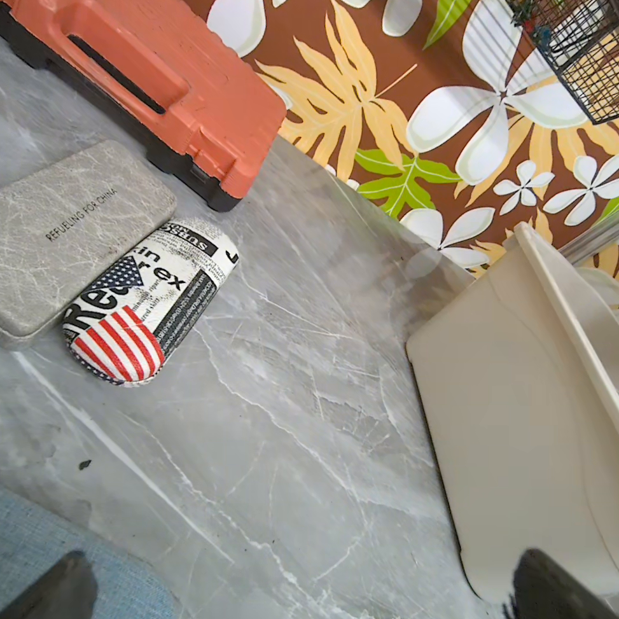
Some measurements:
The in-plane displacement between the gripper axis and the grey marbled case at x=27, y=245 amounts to 5.9in to the left and 0.9in up.
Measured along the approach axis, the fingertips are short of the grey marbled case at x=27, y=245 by 6.6in.
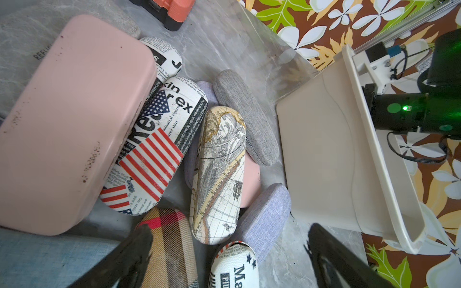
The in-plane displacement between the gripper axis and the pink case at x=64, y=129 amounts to 5.0in to the left and 1.6in up.
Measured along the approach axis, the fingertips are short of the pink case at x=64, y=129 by 2.0in.
